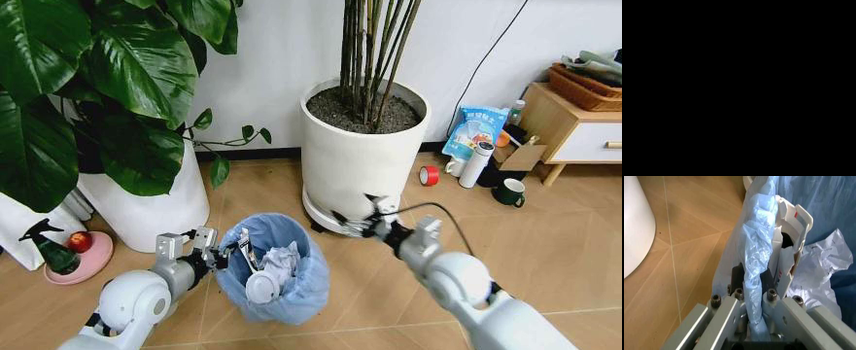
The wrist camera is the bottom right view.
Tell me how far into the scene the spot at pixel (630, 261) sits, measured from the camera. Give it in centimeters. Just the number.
37.1
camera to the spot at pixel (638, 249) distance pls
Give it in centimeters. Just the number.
37.8
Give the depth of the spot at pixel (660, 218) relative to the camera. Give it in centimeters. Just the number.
48.9
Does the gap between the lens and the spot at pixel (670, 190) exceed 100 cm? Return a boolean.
false
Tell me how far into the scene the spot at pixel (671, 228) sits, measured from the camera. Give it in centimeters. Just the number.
48.0
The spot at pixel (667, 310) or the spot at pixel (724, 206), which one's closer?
spot at pixel (667, 310)
